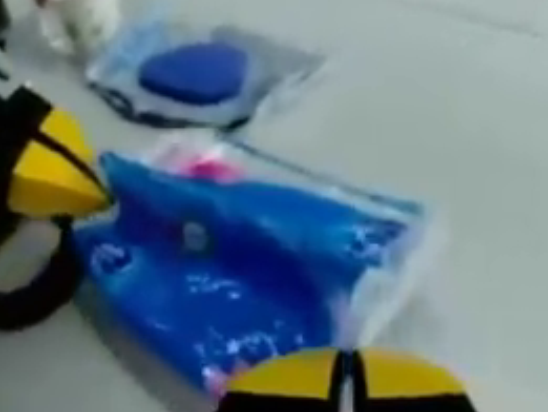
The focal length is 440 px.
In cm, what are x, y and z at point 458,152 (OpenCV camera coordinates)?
(11.5, -3.2, 26.0)

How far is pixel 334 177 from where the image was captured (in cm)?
26.2

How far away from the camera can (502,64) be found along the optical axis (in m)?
0.321

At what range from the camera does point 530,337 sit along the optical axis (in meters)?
0.173

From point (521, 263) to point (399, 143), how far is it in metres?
0.112

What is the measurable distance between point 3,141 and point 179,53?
0.810ft

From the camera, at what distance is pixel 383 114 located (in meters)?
0.296

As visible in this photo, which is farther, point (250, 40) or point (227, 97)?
point (250, 40)

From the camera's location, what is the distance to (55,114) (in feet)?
0.617

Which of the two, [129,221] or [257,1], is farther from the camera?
[257,1]

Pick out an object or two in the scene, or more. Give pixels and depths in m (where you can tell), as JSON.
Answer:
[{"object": "black cable ring", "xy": [17, 268]}, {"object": "blue disc", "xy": [198, 74], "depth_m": 0.347}]

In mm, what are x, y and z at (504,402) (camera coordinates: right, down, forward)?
(93, 86, 157)

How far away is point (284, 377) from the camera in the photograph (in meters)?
0.098

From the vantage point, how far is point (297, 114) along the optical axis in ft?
1.018

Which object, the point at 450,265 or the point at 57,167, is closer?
the point at 57,167

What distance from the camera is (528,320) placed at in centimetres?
17.9

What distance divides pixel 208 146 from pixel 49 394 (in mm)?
152

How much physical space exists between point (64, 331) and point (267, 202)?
0.139 meters
